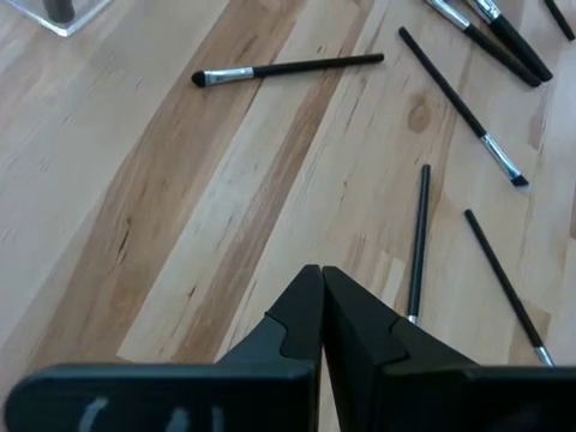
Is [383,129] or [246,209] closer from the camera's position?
[246,209]

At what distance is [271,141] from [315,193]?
0.135 feet

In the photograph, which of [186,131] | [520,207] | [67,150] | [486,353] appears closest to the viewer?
[67,150]

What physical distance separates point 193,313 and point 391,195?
0.475 ft

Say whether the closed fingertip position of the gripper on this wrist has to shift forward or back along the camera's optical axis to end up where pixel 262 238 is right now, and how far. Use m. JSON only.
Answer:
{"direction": "forward", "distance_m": 0.109}

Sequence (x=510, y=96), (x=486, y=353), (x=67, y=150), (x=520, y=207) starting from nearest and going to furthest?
(x=67, y=150) < (x=486, y=353) < (x=520, y=207) < (x=510, y=96)

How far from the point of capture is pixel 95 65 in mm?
211

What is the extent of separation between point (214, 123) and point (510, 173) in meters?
0.23

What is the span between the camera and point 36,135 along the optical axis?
0.19 m

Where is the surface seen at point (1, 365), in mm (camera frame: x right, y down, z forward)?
(-123, 64, 165)

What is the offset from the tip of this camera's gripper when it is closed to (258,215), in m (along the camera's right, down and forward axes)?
(-0.028, -0.020, 0.112)

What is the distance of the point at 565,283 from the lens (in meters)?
0.29

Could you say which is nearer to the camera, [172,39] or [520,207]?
[172,39]

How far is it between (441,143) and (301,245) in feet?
0.45

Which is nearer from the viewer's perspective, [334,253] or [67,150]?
[67,150]

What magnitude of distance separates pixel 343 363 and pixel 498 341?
22.5 centimetres

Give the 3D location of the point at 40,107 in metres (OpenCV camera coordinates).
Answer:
(-0.126, -0.055, 0.196)

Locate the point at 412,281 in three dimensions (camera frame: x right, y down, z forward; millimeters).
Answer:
(78, 41, 243)

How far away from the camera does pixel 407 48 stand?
0.29m

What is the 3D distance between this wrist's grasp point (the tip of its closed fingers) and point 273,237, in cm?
11.4

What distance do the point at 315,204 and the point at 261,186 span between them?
0.04 metres

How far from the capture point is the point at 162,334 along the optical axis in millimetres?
189

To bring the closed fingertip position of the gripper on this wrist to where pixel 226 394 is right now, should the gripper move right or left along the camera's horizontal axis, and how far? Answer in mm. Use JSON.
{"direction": "left", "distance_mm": 16}

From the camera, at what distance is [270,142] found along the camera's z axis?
236 millimetres

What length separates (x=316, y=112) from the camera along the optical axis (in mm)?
252

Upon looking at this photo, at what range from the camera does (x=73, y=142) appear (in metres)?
0.20

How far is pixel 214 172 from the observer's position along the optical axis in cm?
21.9
